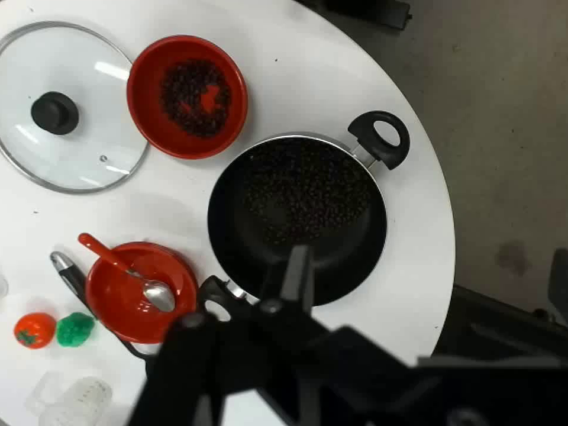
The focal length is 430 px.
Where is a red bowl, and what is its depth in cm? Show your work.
Pixel: (141, 115)
Edge pixels: (187, 35), (187, 158)
Span in the image = 158 - 35 = 123 px
True span ~ 16.1 cm
Distance from the camera = focal length * true span / span in the image = 430 * 16.1 / 123 = 56.3 cm
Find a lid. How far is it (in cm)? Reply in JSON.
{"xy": [90, 119], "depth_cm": 63.6}
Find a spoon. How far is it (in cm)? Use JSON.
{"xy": [158, 296], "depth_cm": 68.3}
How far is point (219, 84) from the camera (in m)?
0.619
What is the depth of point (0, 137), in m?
0.643
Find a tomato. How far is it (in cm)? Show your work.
Pixel: (35, 331)
Edge pixels: (34, 312), (34, 349)
Span in the image = 349 - 312 = 37 px
True span ~ 5.7 cm
Distance from the camera = focal length * true span / span in the image = 430 * 5.7 / 37 = 66.2 cm
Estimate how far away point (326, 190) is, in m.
0.655
